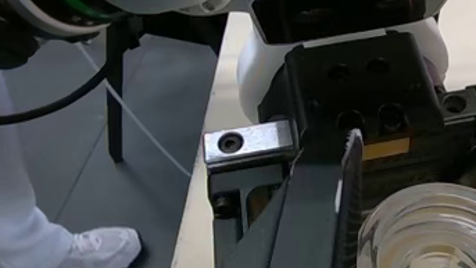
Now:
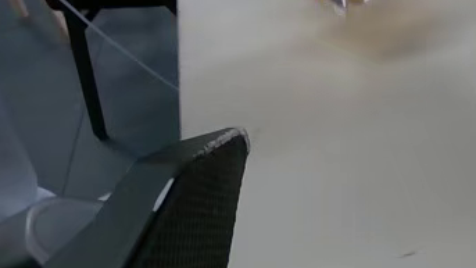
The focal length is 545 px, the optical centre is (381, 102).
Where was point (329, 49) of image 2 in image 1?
out of view
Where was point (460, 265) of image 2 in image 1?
out of view
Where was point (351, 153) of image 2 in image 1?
out of view
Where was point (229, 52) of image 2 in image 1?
hidden
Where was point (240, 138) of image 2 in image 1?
on the gripper
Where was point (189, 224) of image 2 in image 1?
on the gripper
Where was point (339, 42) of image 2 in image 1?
out of view
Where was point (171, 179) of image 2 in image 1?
on the gripper
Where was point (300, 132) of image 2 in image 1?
out of view
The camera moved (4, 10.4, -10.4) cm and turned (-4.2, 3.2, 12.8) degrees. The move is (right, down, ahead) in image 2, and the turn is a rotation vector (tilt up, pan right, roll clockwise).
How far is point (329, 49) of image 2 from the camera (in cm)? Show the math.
Match in image 1: out of view, so can't triangulate
Depth by eye ≈ 35.7 cm
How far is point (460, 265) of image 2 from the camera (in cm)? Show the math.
Match in image 1: out of view, so can't triangulate
Depth by eye ≈ 24.2 cm
